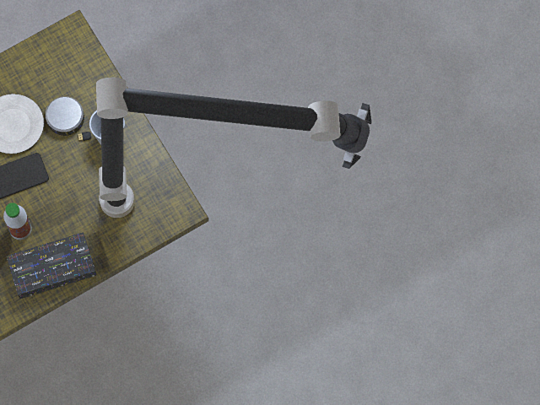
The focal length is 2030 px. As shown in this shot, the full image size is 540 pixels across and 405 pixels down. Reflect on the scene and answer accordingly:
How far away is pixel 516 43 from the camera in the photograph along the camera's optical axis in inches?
218.92

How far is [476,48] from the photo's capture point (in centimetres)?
555.6

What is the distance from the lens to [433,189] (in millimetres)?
5437

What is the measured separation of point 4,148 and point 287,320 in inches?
43.33

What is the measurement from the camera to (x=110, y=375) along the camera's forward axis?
5290 millimetres

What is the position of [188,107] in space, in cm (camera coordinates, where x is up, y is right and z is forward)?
(18.2, -15.6, 389.2)

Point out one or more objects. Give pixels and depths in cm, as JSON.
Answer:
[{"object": "box", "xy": [51, 265], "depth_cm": 444.0}]

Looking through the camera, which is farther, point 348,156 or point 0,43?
point 0,43

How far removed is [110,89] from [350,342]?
1.644m

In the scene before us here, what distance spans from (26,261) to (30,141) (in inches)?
11.26

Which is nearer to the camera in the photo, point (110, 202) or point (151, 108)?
point (151, 108)

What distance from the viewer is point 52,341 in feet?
17.443

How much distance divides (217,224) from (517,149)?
83.3 centimetres

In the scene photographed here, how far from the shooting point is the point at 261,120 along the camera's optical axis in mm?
3919

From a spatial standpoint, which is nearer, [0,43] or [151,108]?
[151,108]

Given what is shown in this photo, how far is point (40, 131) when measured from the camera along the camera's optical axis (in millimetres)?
4556

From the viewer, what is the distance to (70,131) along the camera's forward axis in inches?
178.77

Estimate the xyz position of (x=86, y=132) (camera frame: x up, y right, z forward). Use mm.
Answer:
(156, -411, 4558)
